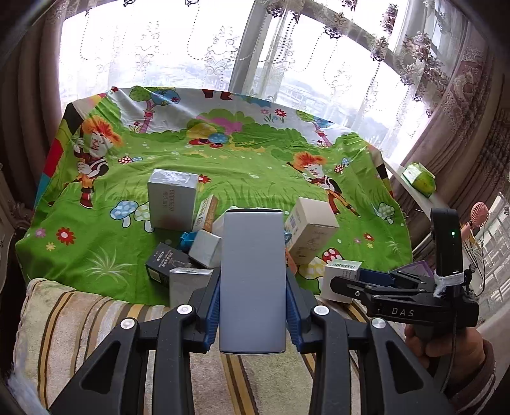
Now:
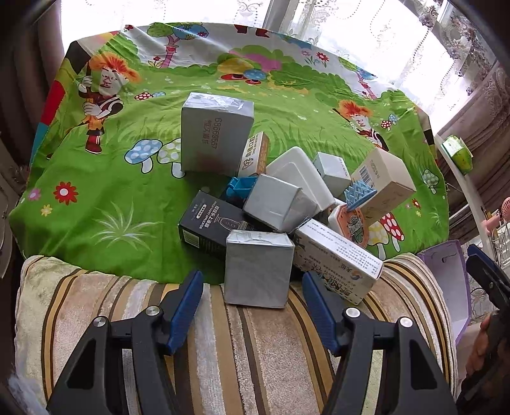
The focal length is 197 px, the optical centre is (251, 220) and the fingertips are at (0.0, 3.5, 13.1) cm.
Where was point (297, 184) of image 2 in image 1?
[220, 235]
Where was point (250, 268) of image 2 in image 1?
[184, 289]
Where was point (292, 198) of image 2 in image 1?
[216, 245]
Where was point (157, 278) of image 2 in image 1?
[131, 302]
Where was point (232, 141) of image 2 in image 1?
[183, 206]
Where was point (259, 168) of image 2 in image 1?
[206, 224]
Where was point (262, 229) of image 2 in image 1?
[198, 267]
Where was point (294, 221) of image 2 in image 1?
[218, 261]
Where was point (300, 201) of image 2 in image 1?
[221, 247]
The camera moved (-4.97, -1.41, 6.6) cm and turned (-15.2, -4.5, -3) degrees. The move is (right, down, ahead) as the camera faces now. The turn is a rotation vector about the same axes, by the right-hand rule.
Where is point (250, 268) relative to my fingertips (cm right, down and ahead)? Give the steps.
Same point in image 1: (184, 289)
Lens distortion: too large to triangulate
Depth ≈ 11.8 cm
Right of the camera = (x - centre x) · depth / focal length = (250 - 251) · 11.8 / 197 = -0.1 cm
Down from the camera = (y - centre y) · depth / focal length = (268 - 220) · 11.8 / 197 = 2.9 cm
From the fingertips = (right, down, depth) - fingertips = (-0.1, 2.9, 11.8) - (0.0, 3.5, 13.1) = (-0.1, -0.6, -1.3) cm
Between the fingers? yes
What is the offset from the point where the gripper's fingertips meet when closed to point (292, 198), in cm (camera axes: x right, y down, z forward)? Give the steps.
Same point in image 1: (216, 245)
Lens distortion: small
Without the rotation = (216, 245) rotated by (15.2, 4.5, 3) degrees = (232, 191)
Parallax in x = 232 - 292 = -60 px
Pixels from centre = 232 - 251 = -19 px
Depth = (focal length · move right - pixels from centre · move ahead) / parallax = (197 · (-4.97) - (-19) · 6.6) / (-60) = (-979.09 - (-125.4)) / (-60) = -853.69 / (-60) = 14.2 cm
Right of the camera = (x - centre x) · depth / focal length = (292 - 251) · 14.2 / 197 = 3.0 cm
Down from the camera = (y - centre y) · depth / focal length = (198 - 220) · 14.2 / 197 = -1.6 cm
From the fingertips = (right, down, depth) - fingertips = (3.0, -1.6, 14.2) - (0.0, 3.5, 13.1) = (3.0, -5.1, 1.1) cm
Between the fingers? no
